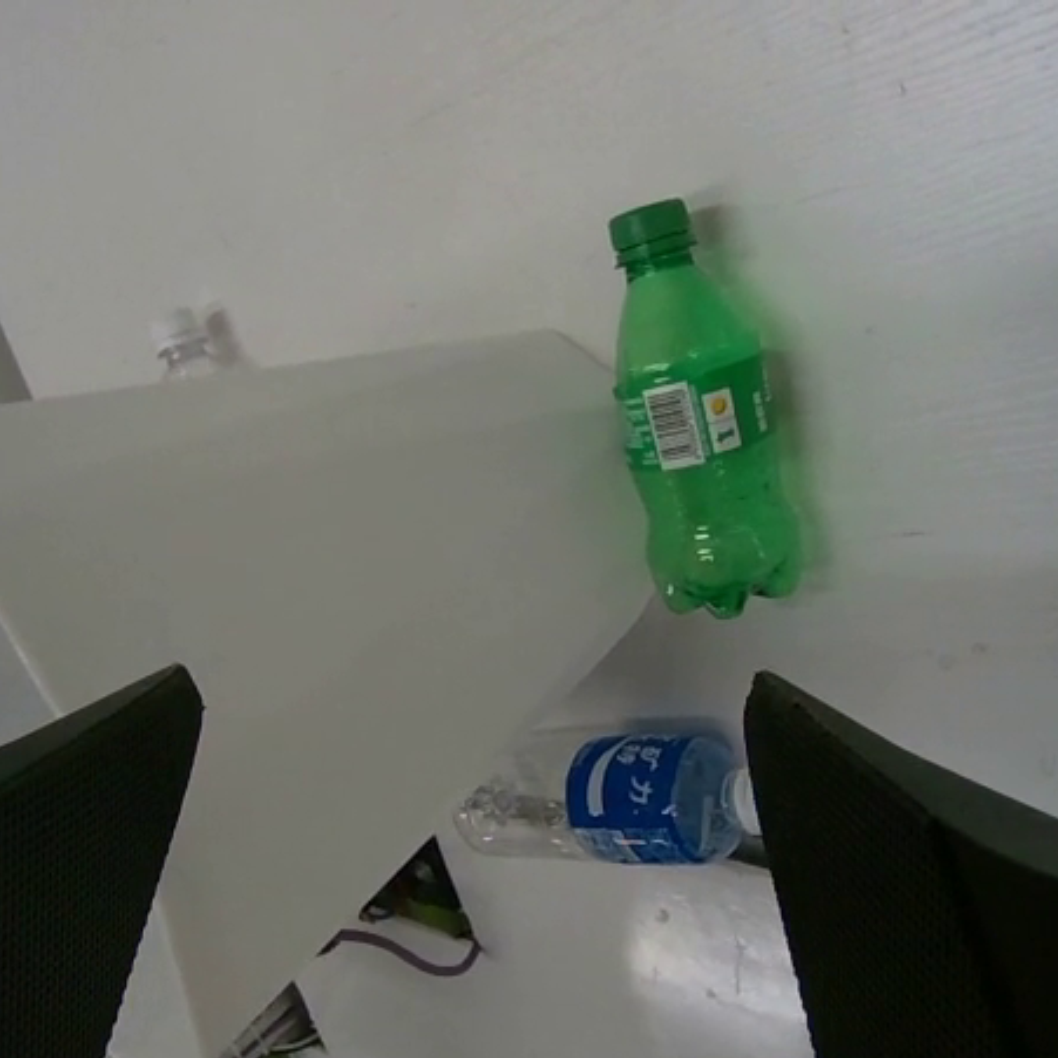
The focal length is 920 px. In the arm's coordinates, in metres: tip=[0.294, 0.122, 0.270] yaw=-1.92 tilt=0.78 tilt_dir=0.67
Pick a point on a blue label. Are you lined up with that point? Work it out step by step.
Blue label: at (620, 780)
Spot straight below the gripper: (967, 355)
Offset right in the image: about -0.095 m
Offset up in the image: about -0.218 m
Image right, in the arm's axes = (cos(yaw), sin(yaw)) = (cos(-1.92), sin(-1.92)) = (-0.342, -0.940)
Image up, in the arm's axes = (-sin(yaw), cos(yaw)) = (0.940, -0.342)
Move = offset right * image right + offset up * image up = -0.095 * (-0.342, -0.940) + (-0.218) * (0.940, -0.342) = (-0.172, 0.164) m
Target = tip + move = (0.294, 0.122) + (-0.172, 0.164) = (0.122, 0.286) m
Length of the move = sqrt((-0.172)^2 + 0.164^2) = 0.238 m
Lined up (within 0.02 m)? 0.238 >= 0.02, so no
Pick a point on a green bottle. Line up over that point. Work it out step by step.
Green bottle: at (693, 388)
Spot straight below the gripper: (967, 355)
Offset right in the image: about -0.077 m
Offset up in the image: about -0.015 m
Image right, in the arm's axes = (cos(yaw), sin(yaw)) = (cos(-1.92), sin(-1.92)) = (-0.342, -0.940)
Image up, in the arm's axes = (-sin(yaw), cos(yaw)) = (0.940, -0.342)
Move = offset right * image right + offset up * image up = -0.077 * (-0.342, -0.940) + (-0.015) * (0.940, -0.342) = (0.012, 0.078) m
Target = tip + move = (0.294, 0.122) + (0.012, 0.078) = (0.306, 0.200) m
Length of the move = sqrt(0.012^2 + 0.078^2) = 0.079 m
Lined up before the move (within 0.02 m)? 0.079 >= 0.02, so no
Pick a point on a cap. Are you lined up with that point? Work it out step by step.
Cap: at (662, 221)
Spot straight below the gripper: (967, 355)
Offset right in the image: about -0.106 m
Offset up in the image: about 0.038 m
Image right, in the arm's axes = (cos(yaw), sin(yaw)) = (cos(-1.92), sin(-1.92)) = (-0.342, -0.940)
Image up, in the arm's axes = (-sin(yaw), cos(yaw)) = (0.940, -0.342)
Move = offset right * image right + offset up * image up = -0.106 * (-0.342, -0.940) + 0.038 * (0.940, -0.342) = (0.072, 0.087) m
Target = tip + move = (0.294, 0.122) + (0.072, 0.087) = (0.366, 0.209) m
Length of the move = sqrt(0.072^2 + 0.087^2) = 0.113 m
Lined up (within 0.02 m)? 0.113 >= 0.02, so no
